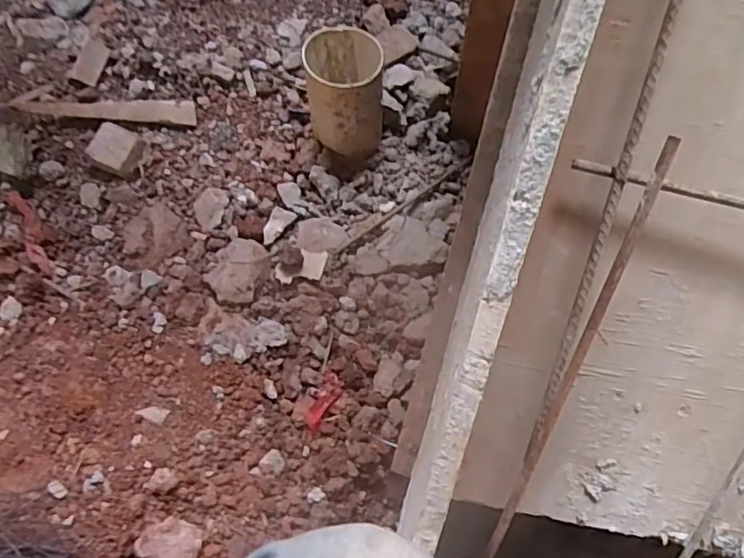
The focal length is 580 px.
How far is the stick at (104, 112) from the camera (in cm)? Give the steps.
Opposite edges: (17, 109), (196, 109)
Physical span ~ 22.8 cm
Apparent span = 196 - 17 = 179 px
Distance from the camera = focal length * physical span / apparent span = 580 * 22.8 / 179 = 73.9 cm
